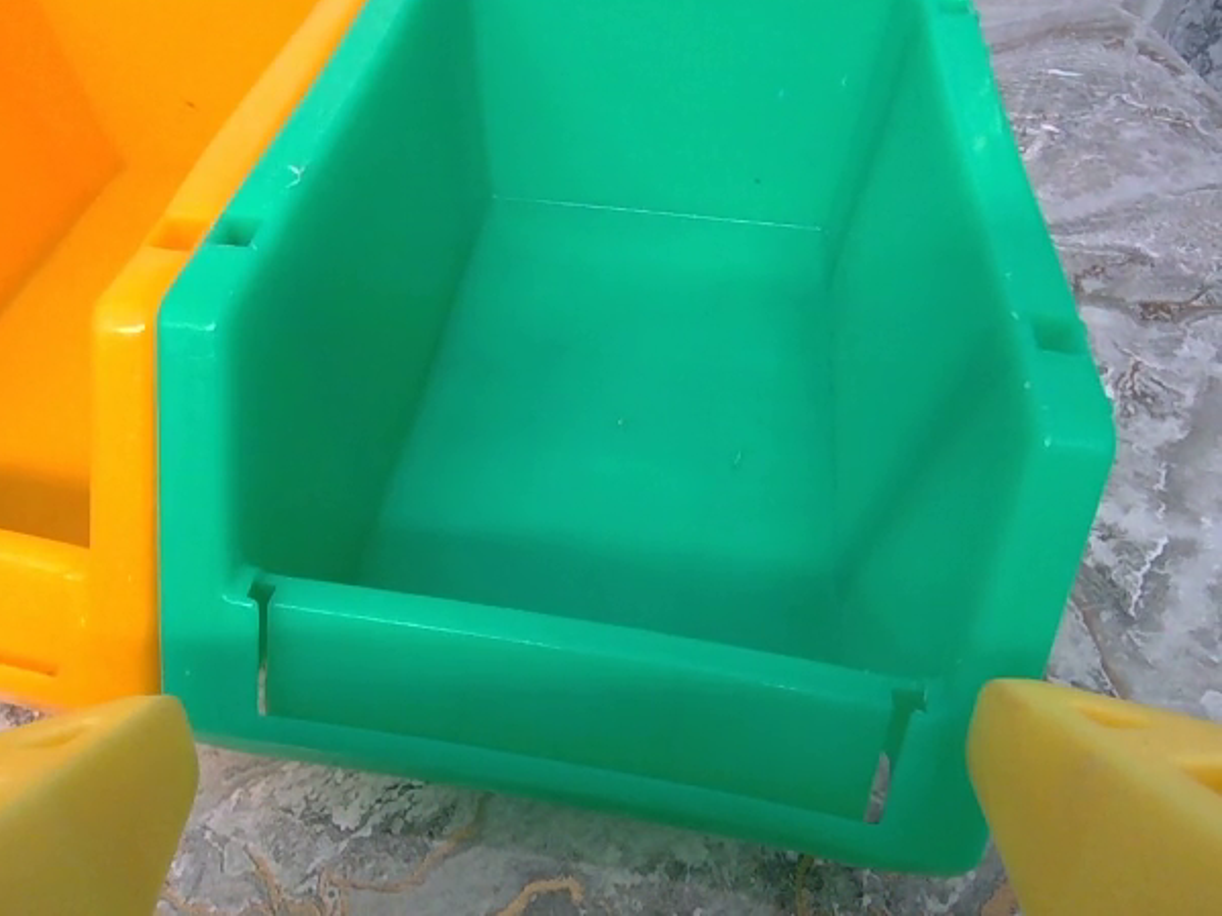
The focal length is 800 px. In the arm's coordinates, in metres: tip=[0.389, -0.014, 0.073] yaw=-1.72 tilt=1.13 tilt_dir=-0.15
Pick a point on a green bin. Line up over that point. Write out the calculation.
Green bin: pixel (633, 406)
Going straight down, the gripper lands at: (582, 790)
Gap right in the image ≈ 0.013 m
Gap up in the image ≈ 0.093 m
Image right, in the arm's axes = (cos(yaw), sin(yaw)) = (cos(-1.72), sin(-1.72)) = (-0.149, -0.989)
Image up, in the arm's axes = (-sin(yaw), cos(yaw)) = (0.989, -0.149)
Move = gap right × image right + gap up × image up = 0.013 × (-0.149, -0.989) + 0.093 × (0.989, -0.149) = (0.090, -0.027) m
Goal = tip + move = (0.389, -0.014) + (0.090, -0.027) = (0.479, -0.041) m
Length of the move = √(0.090² + (-0.027)²) = 0.094 m
Lined up already (within 0.02 m)? 0.094 ≥ 0.02, so no
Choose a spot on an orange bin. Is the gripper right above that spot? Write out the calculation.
Orange bin: pixel (39, 304)
Going straight down, the gripper lands at: (582, 790)
Gap right in the image ≈ -0.144 m
Gap up in the image ≈ 0.132 m
Image right, in the arm's axes = (cos(yaw), sin(yaw)) = (cos(-1.72), sin(-1.72)) = (-0.149, -0.989)
Image up, in the arm's axes = (-sin(yaw), cos(yaw)) = (0.989, -0.149)
Move = gap right × image right + gap up × image up = -0.144 × (-0.149, -0.989) + 0.132 × (0.989, -0.149) = (0.152, 0.123) m
Goal = tip + move = (0.389, -0.014) + (0.152, 0.123) = (0.541, 0.109) m
Length of the move = √(0.152² + 0.123²) = 0.196 m
Lined up (within 0.02 m)? 0.196 ≥ 0.02, so no
